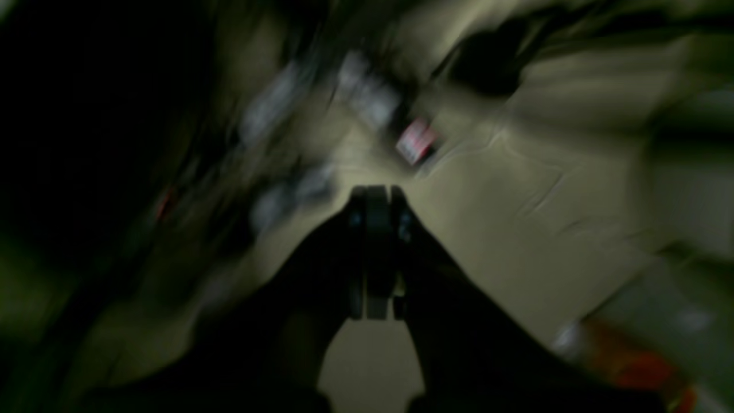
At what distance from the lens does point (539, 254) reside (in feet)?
0.911

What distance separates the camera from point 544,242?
0.899 ft

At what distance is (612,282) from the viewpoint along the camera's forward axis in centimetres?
30.5
